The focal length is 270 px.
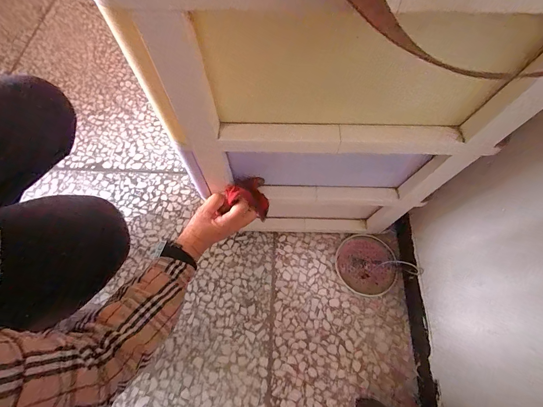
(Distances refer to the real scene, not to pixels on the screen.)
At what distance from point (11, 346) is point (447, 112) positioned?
1.600ft

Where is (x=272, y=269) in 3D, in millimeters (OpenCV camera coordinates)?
(2, 158, 654)

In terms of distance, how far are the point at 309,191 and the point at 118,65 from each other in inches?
31.95

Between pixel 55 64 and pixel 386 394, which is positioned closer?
pixel 386 394

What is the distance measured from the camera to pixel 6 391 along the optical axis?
0.669 ft

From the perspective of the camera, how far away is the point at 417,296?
59.8 cm

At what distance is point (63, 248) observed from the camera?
383 millimetres

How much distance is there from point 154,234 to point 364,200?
1.660 feet

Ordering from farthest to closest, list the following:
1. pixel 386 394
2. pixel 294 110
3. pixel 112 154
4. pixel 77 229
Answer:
pixel 112 154
pixel 386 394
pixel 77 229
pixel 294 110

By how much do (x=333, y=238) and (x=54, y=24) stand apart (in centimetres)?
123.3

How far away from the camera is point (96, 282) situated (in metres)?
0.390

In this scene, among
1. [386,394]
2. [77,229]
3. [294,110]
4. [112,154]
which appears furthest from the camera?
[112,154]

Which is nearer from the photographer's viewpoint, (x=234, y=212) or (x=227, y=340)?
(x=234, y=212)

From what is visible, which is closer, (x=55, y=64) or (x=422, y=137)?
(x=422, y=137)

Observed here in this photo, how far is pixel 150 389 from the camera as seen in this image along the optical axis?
55.0cm

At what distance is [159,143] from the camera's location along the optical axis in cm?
78.8

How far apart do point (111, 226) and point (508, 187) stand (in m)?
0.578

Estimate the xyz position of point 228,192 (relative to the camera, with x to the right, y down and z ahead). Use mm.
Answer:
(-70, -18, 443)

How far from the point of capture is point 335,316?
0.608 metres

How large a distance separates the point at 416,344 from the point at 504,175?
1.274 ft

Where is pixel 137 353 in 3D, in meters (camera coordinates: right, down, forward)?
(-0.164, 0.184, 0.334)

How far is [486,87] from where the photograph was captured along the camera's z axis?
11.11 inches

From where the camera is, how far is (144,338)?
33.9 centimetres
